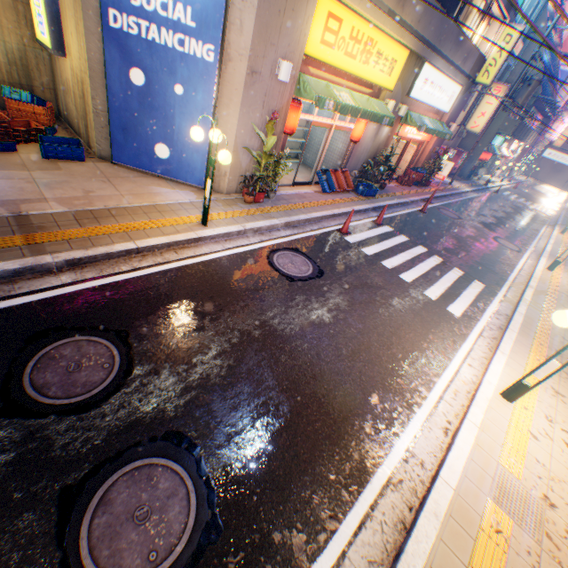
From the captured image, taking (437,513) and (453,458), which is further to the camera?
(453,458)

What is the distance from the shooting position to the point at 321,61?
8438 millimetres

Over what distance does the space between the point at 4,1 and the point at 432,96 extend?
53.3 ft

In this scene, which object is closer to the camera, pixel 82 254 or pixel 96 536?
pixel 96 536

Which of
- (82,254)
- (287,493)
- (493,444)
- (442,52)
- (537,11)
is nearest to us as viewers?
(287,493)

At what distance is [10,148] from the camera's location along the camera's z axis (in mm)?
7137

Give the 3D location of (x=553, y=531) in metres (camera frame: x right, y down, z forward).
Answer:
(3.54, 3.25, 3.73)

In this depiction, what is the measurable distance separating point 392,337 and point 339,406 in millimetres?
2388

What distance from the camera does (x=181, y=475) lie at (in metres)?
3.23

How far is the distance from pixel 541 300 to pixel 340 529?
34.6ft

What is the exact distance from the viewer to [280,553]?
2.96 meters

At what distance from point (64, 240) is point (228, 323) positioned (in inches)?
136

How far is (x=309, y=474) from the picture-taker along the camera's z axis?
3.62 metres

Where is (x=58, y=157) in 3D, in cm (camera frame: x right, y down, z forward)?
(-599, -335, 753)

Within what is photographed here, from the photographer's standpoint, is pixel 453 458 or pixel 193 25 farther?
pixel 193 25

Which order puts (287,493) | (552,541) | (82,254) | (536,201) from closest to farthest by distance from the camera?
(287,493), (552,541), (82,254), (536,201)

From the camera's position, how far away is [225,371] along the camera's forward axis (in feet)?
14.5

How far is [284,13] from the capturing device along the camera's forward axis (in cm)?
677

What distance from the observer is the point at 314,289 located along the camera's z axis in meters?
6.73

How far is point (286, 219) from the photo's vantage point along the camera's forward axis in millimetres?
8781

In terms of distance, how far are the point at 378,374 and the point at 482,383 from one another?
217 cm

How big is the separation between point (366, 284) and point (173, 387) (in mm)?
5420

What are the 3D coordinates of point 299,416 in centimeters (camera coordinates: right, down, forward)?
(23, 195, 418)
